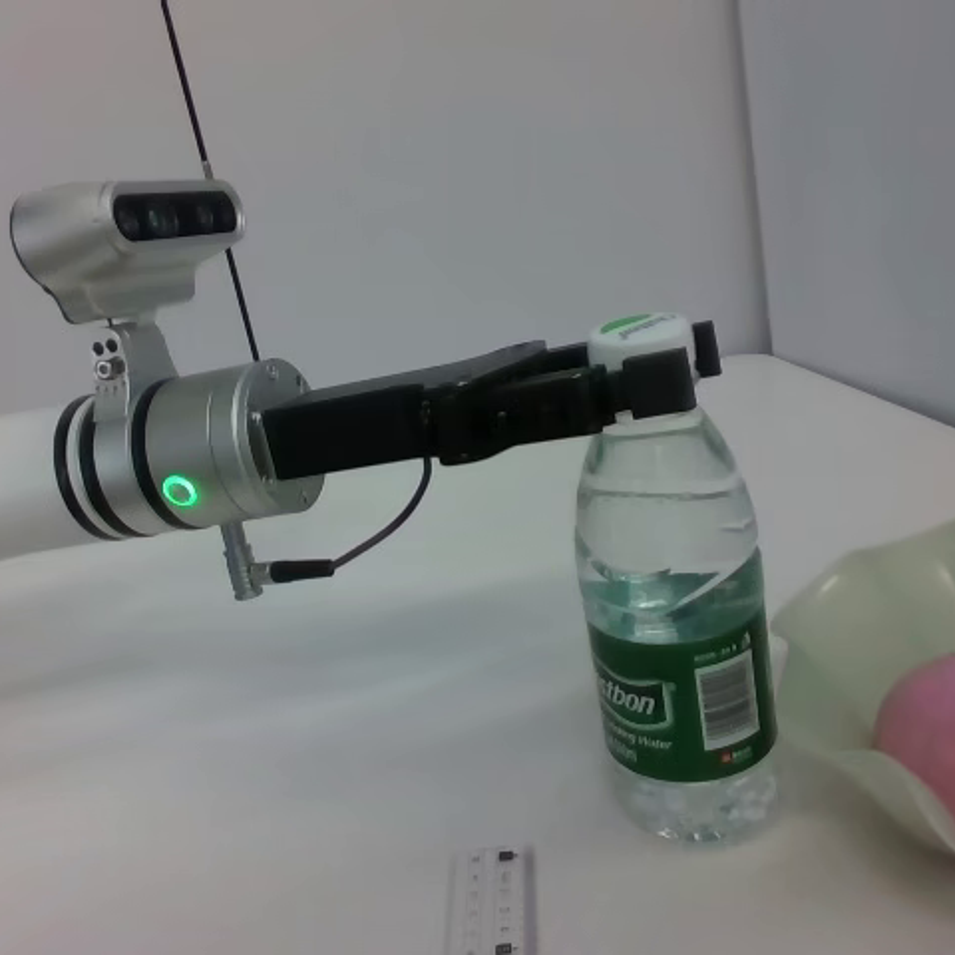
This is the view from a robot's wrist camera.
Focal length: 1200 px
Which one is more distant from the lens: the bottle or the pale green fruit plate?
The pale green fruit plate
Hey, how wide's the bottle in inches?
2.2 inches
